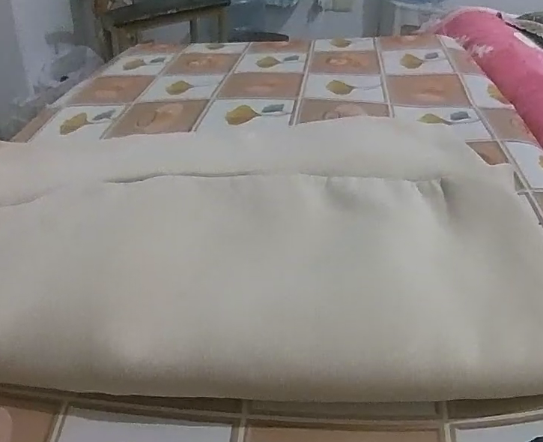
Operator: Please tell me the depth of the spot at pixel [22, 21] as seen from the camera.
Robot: That's 157.3 cm.
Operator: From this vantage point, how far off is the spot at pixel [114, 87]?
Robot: I'd say 58.7 cm.
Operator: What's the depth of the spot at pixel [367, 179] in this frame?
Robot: 29.4 cm or so.
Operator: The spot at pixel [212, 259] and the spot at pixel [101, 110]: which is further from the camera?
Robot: The spot at pixel [101, 110] is more distant.
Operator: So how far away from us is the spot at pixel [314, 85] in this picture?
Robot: It's 55.2 cm away.
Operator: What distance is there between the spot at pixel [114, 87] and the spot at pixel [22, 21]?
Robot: I get 144.3 cm.
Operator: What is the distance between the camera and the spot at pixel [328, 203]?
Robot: Its depth is about 27.6 cm.
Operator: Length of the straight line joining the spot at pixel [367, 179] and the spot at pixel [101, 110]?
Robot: Around 37.3 cm, point to point.
